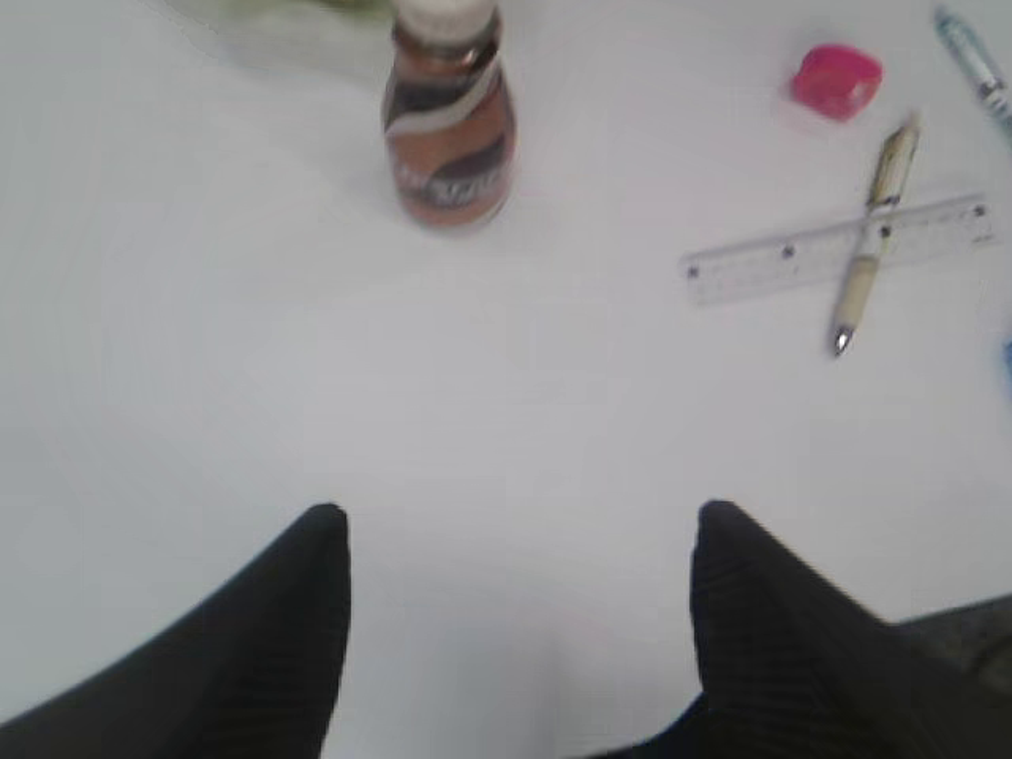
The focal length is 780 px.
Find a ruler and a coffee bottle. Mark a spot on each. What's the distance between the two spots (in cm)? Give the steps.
Ruler: pixel (761, 268), depth ≈ 40.2 cm
Coffee bottle: pixel (448, 109), depth ≈ 28.7 cm
Difference across the image ≈ 15.9 cm
Depth difference = 40.2 - 28.7 = 11.5 cm
Straight-line distance = √(difference across the image² + depth difference²) = √(15.9² + 11.5²) = 19.6 cm
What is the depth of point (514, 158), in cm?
40.7
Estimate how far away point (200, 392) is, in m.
0.371
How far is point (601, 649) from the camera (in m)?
0.362
